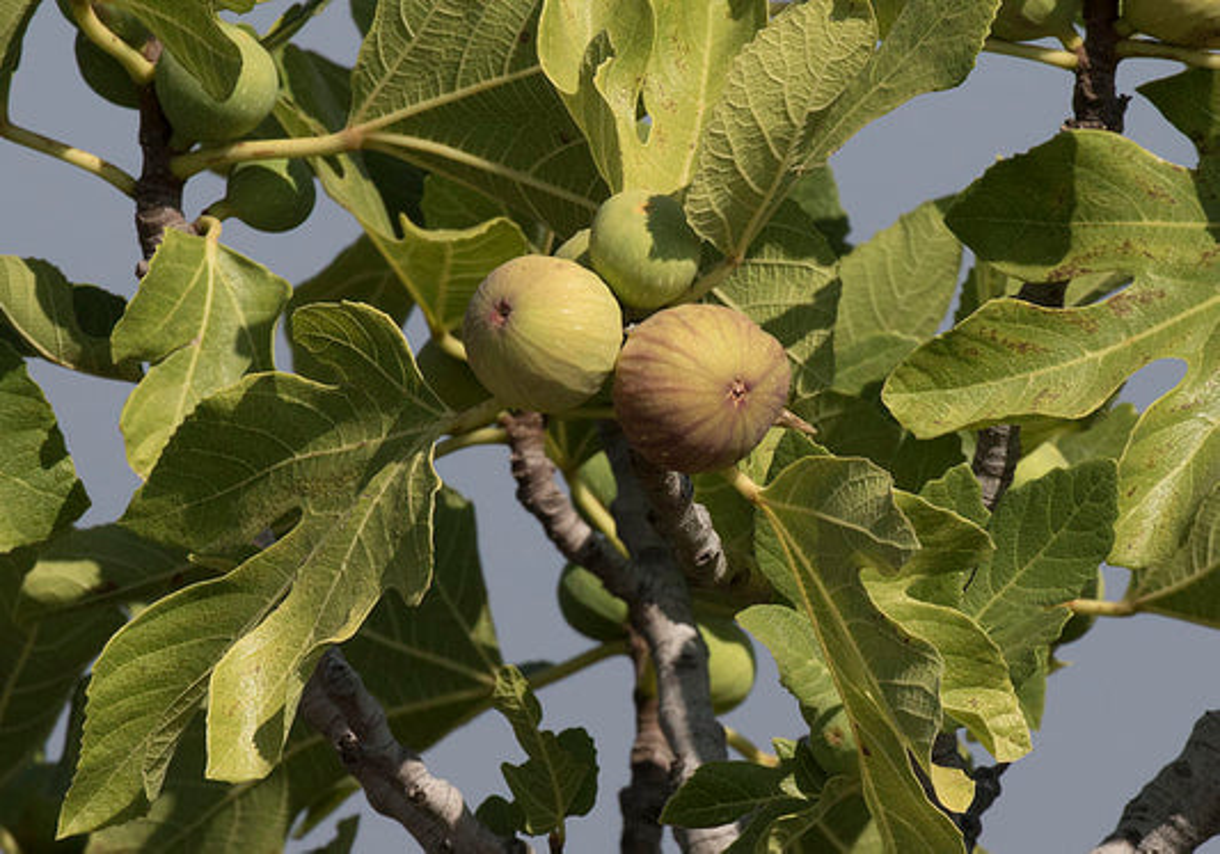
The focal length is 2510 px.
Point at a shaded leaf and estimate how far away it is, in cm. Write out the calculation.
Location: (282, 584)
Opposite edges: (90, 827), (397, 328)
Span in the image = √((397 − 90)² + (827 − 328)²) = 586 px
True span ≈ 15.8 cm
Distance from the camera = focal length × true span / span in the image = 2510 × 15.8 / 586 = 67.7 cm
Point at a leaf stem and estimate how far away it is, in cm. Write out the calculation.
Location: (266, 152)
Opposite edges: (172, 163), (362, 138)
Span in the image = √((362 − 172)² + (163 − 138)²) = 192 px
True span ≈ 5.9 cm
Distance from the camera = focal length × true span / span in the image = 2510 × 5.9 / 192 = 77.1 cm
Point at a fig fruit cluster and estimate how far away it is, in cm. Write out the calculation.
Location: (660, 360)
Opposite edges: (490, 273), (781, 410)
Span in the image = √((781 − 490)² + (410 − 273)²) = 322 px
True span ≈ 8.0 cm
Distance from the camera = focal length × true span / span in the image = 2510 × 8.0 / 322 = 62.4 cm
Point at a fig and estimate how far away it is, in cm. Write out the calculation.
Location: (699, 388)
Opposite edges: (621, 422), (781, 349)
Span in the image = √((781 − 621)² + (422 − 349)²) = 176 px
True span ≈ 4.4 cm
Distance from the camera = focal length × true span / span in the image = 2510 × 4.4 / 176 = 62.8 cm
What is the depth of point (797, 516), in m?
0.651
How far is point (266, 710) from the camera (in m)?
0.649
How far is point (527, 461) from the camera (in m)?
0.864
